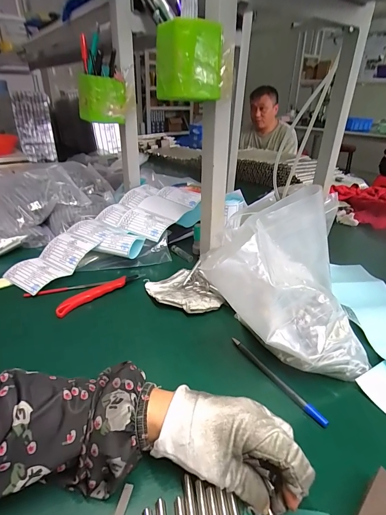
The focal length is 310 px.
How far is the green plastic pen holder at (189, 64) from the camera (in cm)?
40.1
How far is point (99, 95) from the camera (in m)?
0.58
